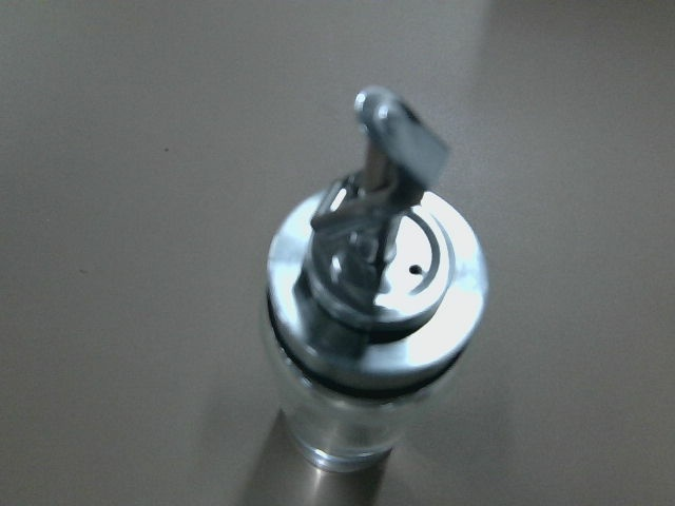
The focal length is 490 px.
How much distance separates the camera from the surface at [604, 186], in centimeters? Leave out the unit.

32.4

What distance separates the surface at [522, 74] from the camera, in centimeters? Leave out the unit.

36.6

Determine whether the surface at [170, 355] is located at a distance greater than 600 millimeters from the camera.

No.

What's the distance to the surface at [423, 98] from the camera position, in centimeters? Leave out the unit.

35.3

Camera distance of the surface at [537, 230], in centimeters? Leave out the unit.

30.7

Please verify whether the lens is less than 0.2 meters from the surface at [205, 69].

No.

